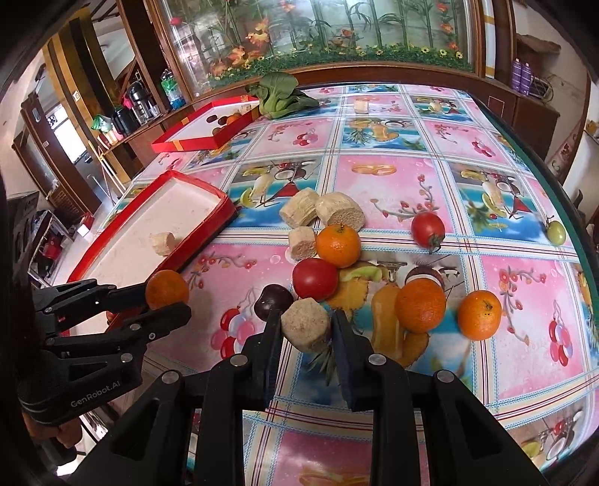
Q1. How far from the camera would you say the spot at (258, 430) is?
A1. 0.119 m.

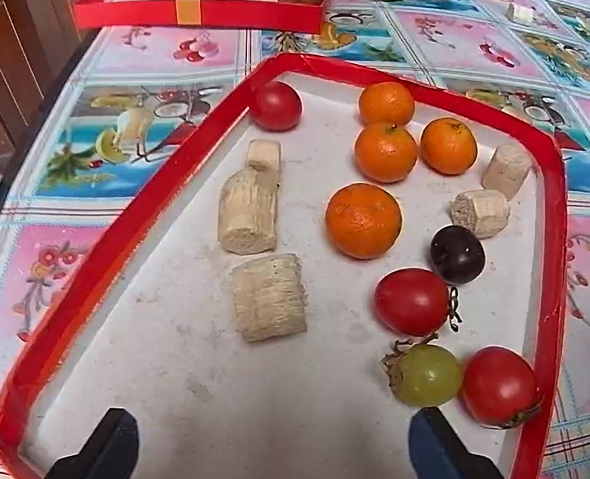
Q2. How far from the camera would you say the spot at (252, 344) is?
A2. 0.183 m.

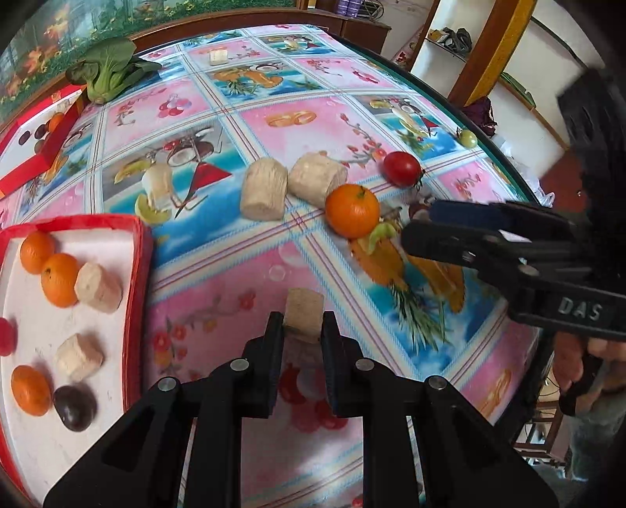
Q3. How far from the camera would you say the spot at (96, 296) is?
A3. 0.092 m.

